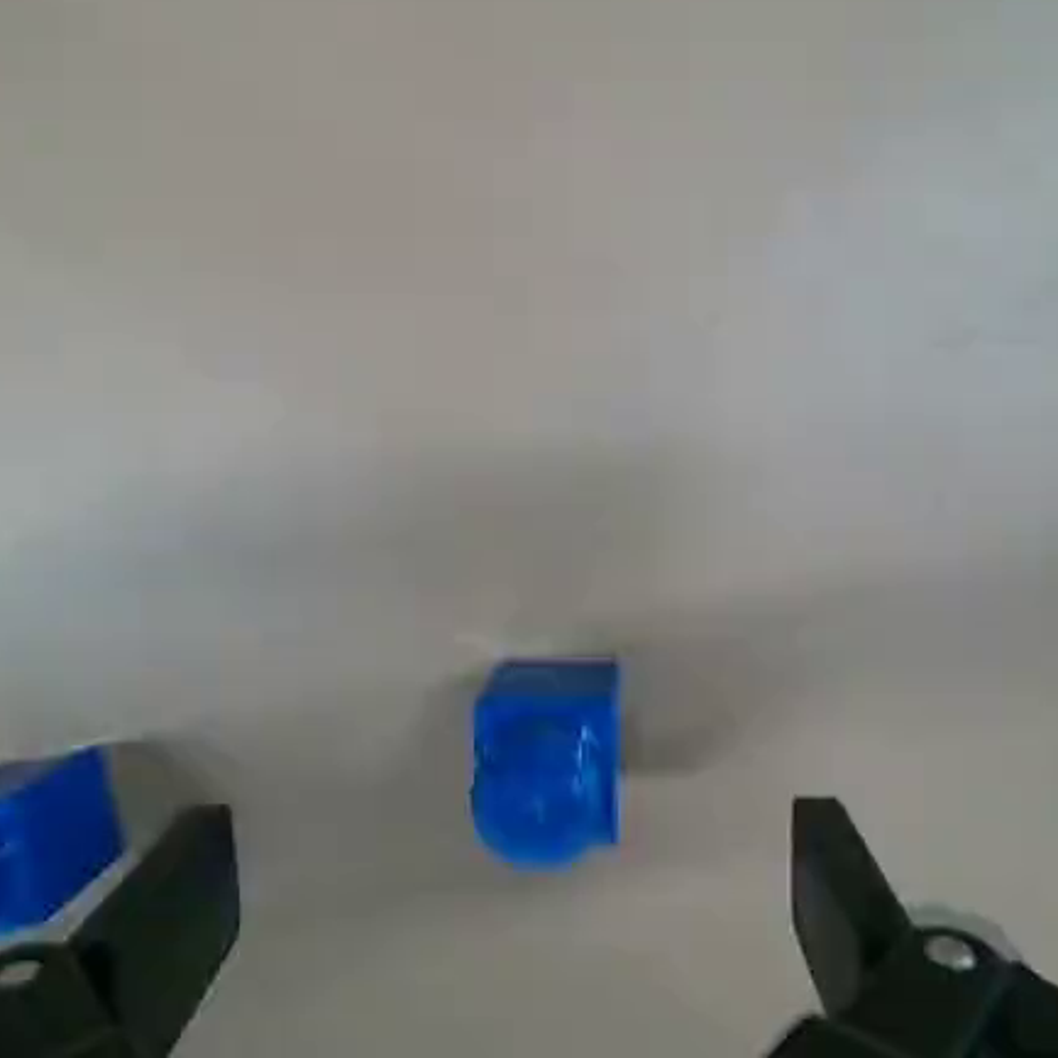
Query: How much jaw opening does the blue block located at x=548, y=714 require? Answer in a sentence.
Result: A gripper closing on the blue block located at x=548, y=714 needs an opening of about 3.3 cm.
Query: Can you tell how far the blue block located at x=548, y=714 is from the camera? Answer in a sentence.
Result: The blue block located at x=548, y=714 lies at roughly 21.8 cm from the camera.
